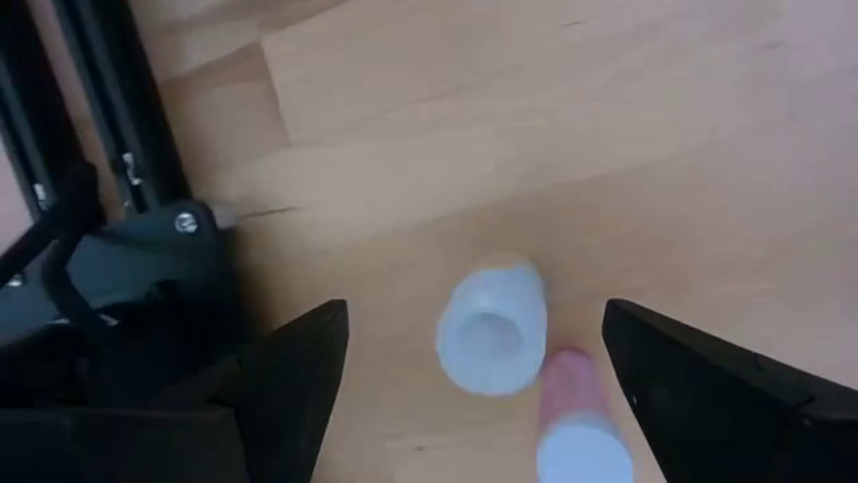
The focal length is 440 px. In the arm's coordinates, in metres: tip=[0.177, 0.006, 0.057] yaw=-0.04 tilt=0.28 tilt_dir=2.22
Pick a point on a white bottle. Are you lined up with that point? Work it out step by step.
White bottle: at (492, 326)
Where the gripper would land: (478, 302)
Error right in the image ≈ 0.004 m
Error up in the image ≈ -0.007 m
Image right, in the arm's axes = (cos(yaw), sin(yaw)) = (cos(-0.04), sin(-0.04)) = (0.999, -0.040)
Image up, in the arm's axes = (-sin(yaw), cos(yaw)) = (0.040, 0.999)
Move = error right · image right + error up · image up = 0.004 · (0.999, -0.040) + (-0.007) · (0.040, 0.999) = (0.004, -0.007) m
New position = tip + move = (0.177, 0.006) + (0.004, -0.007) = (0.181, -0.001) m
Distance to move = √(0.004² + (-0.007)²) = 0.008 m
Lined up (within 0.02 m)? 0.008 < 0.02, so yes
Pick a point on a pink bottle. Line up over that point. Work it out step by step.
Pink bottle: at (582, 454)
Where the gripper would land: (478, 302)
Error right in the image ≈ 0.031 m
Error up in the image ≈ -0.042 m
Image right, in the arm's axes = (cos(yaw), sin(yaw)) = (cos(-0.04), sin(-0.04)) = (0.999, -0.040)
Image up, in the arm's axes = (-sin(yaw), cos(yaw)) = (0.040, 0.999)
Move = error right · image right + error up · image up = 0.031 · (0.999, -0.040) + (-0.042) · (0.040, 0.999) = (0.029, -0.043) m
New position = tip + move = (0.177, 0.006) + (0.029, -0.043) = (0.206, -0.037) m
Distance to move = √(0.029² + (-0.043)²) = 0.052 m
Lined up before moving (within 0.02 m)? 0.052 ≥ 0.02, so no
